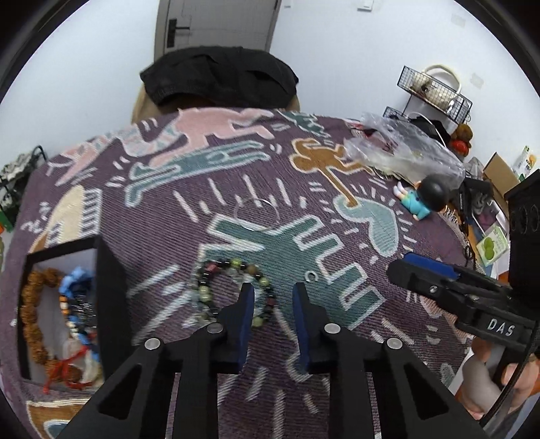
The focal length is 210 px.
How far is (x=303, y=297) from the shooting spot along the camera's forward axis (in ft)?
0.343

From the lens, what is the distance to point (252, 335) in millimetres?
154

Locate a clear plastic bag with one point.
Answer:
(402, 145)

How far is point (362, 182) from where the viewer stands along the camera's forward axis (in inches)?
12.80

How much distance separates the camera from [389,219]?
0.279m

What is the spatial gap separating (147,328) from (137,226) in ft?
0.366

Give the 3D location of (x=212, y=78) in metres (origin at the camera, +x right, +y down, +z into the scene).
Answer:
(-0.165, -0.434, 0.442)

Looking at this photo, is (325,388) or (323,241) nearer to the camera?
(325,388)

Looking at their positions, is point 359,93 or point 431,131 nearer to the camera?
point 431,131

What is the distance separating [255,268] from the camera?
18.2 cm

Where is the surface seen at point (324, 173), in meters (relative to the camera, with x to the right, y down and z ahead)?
(0.084, -0.098, 0.316)

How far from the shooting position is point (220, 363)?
6.6cm

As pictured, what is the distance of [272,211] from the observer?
0.796ft

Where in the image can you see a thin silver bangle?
(257, 214)

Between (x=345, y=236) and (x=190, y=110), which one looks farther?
(x=190, y=110)

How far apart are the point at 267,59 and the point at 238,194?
54.1 centimetres

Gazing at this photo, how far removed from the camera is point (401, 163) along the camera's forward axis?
11.62 inches

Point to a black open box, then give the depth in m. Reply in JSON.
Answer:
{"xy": [111, 290], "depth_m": 0.118}

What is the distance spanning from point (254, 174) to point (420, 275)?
236 mm

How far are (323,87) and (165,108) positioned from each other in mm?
939
